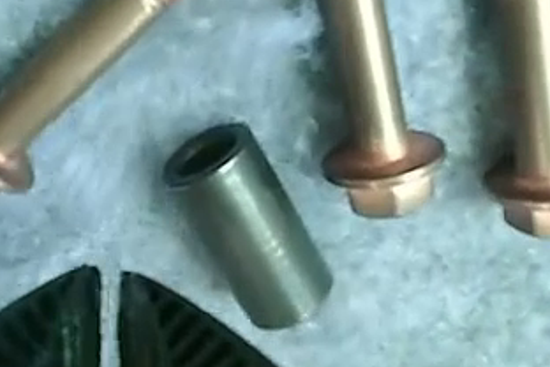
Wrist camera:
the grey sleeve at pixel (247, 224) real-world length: 3.8 cm.
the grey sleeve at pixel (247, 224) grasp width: 1.7 cm.
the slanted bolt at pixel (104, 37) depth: 12.6 cm.
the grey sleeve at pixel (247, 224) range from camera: 13.3 cm.
